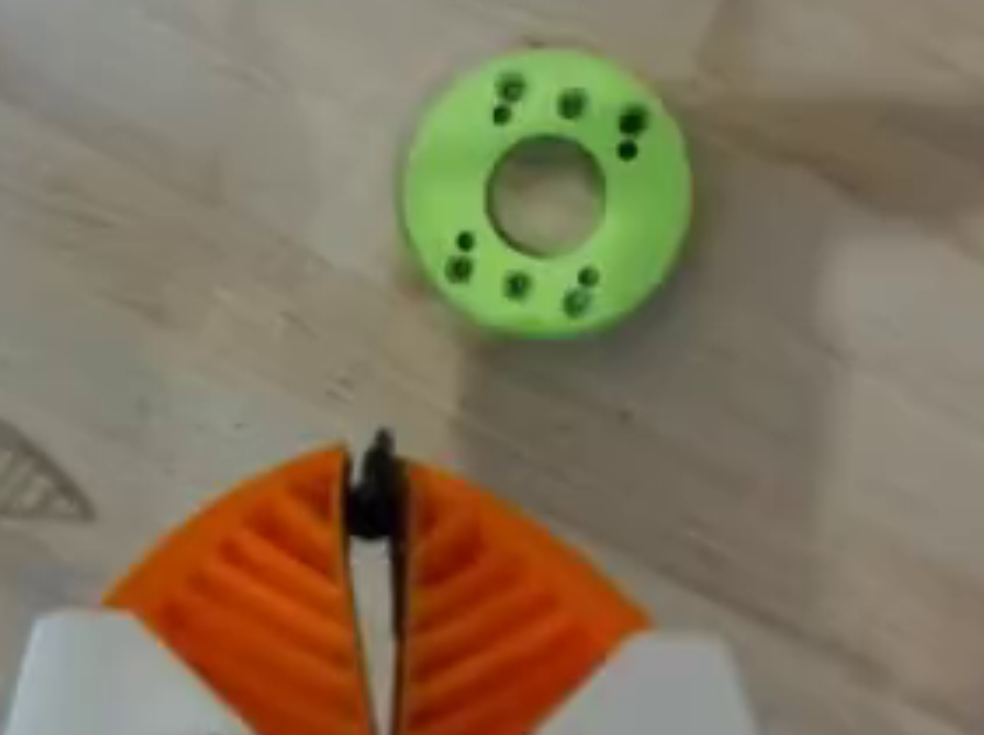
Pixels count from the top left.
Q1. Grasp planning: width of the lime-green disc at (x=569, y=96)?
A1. The physical width of the lime-green disc at (x=569, y=96) comes out to 89 mm.

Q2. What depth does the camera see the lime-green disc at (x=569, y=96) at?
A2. The range from the camera to the lime-green disc at (x=569, y=96) is 394 mm.

